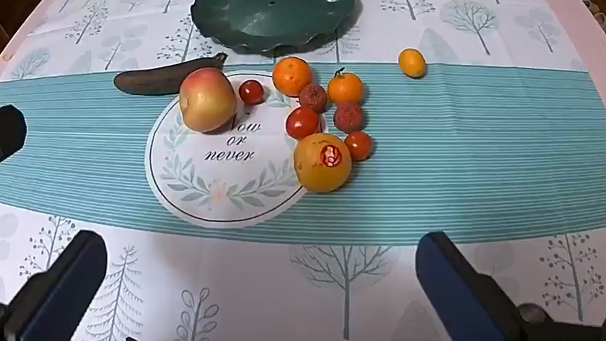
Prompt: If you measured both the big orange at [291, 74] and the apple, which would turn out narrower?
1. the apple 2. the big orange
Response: 2

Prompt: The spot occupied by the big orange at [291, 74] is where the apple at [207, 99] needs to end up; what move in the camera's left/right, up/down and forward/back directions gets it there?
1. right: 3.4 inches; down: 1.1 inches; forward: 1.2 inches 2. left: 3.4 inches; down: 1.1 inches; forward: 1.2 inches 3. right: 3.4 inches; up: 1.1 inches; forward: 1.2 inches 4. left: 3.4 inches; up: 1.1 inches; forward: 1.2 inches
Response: 3

